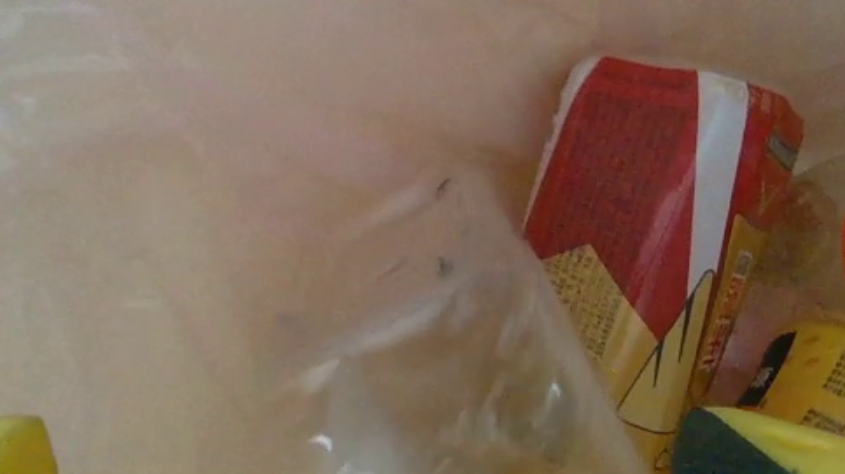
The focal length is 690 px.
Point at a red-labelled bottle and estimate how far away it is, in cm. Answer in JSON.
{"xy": [658, 205], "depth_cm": 18.7}
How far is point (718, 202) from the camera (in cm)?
18.4
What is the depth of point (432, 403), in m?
0.225
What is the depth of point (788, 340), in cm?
23.8
